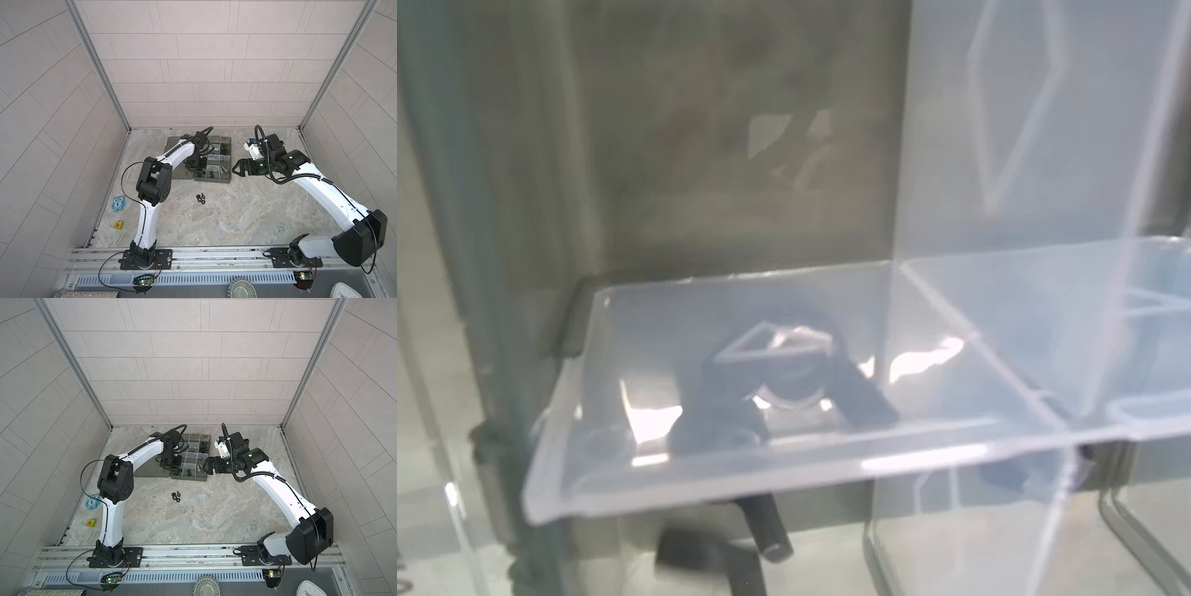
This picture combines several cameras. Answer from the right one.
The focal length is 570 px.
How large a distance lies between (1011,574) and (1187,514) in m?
0.082

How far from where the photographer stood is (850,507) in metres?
0.145

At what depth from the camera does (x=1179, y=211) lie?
12.9 centimetres

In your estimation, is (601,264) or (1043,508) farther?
(601,264)

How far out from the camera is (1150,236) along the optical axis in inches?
5.09

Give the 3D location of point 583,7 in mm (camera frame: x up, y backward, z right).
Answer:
(44, -90, -35)

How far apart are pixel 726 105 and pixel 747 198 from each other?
16 mm

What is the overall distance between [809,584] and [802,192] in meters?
0.089

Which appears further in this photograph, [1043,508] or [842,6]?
[842,6]

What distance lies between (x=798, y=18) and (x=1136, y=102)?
7.0 centimetres

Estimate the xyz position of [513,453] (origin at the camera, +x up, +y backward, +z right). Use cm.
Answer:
(-1.8, -6.7, -3.5)

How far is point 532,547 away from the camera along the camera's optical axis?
0.076m

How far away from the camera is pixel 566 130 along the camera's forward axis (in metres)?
0.096

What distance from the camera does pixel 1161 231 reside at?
0.130 metres

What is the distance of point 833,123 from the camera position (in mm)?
106

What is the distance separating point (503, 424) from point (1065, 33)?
11.2 cm

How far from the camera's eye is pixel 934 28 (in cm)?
10.4

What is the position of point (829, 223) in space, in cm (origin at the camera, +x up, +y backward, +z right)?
(1.3, -11.3, 0.6)

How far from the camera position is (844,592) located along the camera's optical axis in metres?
0.136

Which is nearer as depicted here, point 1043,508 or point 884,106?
point 1043,508
